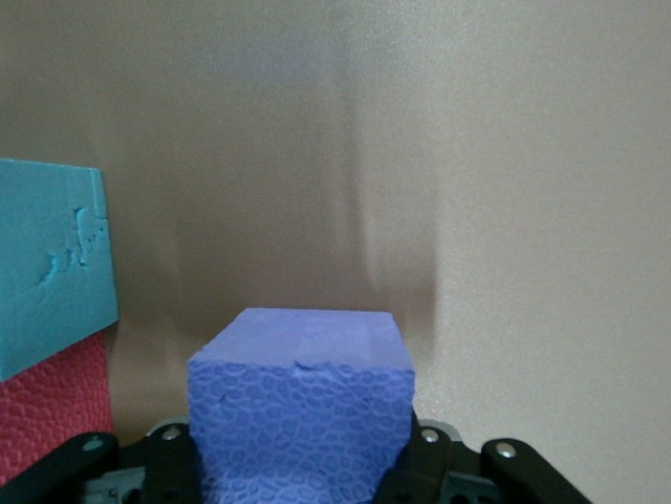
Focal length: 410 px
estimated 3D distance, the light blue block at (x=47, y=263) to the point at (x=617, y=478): 233 mm.
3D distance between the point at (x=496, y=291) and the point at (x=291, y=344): 88 mm.
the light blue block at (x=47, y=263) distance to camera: 127 mm.
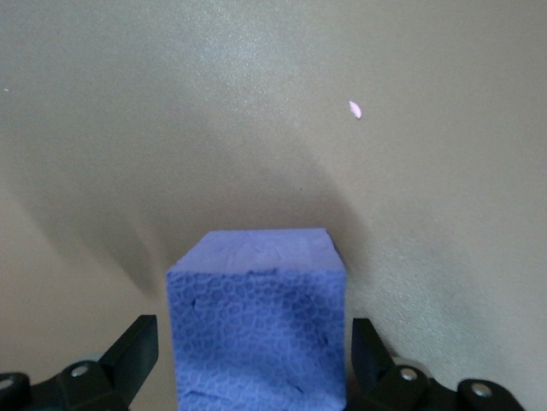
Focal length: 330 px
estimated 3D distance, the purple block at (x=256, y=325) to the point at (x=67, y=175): 130 mm.
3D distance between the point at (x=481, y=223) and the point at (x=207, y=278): 134 mm.
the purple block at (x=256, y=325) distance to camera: 110 mm.
